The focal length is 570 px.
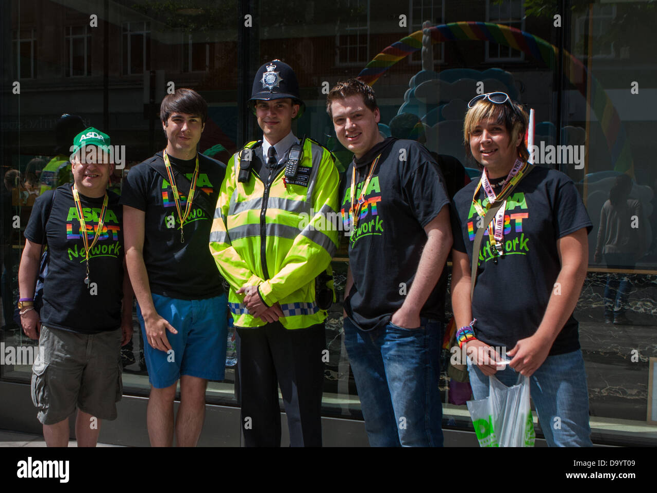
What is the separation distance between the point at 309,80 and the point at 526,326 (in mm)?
2881

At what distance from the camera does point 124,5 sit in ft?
16.2

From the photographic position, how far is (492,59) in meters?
4.18

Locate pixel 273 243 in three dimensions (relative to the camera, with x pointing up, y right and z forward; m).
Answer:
(0.01, -0.28, 2.92)

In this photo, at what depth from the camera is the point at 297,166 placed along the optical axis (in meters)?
2.98

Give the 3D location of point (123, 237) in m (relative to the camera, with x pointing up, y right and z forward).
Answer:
(0.05, -1.19, 3.29)

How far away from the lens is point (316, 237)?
2873 millimetres

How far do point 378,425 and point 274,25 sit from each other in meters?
3.22

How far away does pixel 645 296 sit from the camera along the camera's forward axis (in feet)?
13.0

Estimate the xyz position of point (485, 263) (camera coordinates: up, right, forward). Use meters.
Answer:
(-0.08, 0.72, 2.58)

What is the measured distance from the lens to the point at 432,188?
2.75 m

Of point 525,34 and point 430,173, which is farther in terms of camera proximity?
point 525,34

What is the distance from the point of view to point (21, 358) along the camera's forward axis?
5051 mm

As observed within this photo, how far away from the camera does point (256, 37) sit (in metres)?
4.51

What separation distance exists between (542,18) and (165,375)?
3491mm

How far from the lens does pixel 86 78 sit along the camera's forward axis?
16.5ft

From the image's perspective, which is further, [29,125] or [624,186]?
[29,125]

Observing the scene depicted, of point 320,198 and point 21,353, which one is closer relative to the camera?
point 320,198

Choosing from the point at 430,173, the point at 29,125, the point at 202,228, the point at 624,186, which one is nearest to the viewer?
the point at 430,173

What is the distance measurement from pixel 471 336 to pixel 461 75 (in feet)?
7.93

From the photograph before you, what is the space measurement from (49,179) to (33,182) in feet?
0.48

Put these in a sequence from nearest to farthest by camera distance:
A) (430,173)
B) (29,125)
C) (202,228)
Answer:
1. (430,173)
2. (202,228)
3. (29,125)
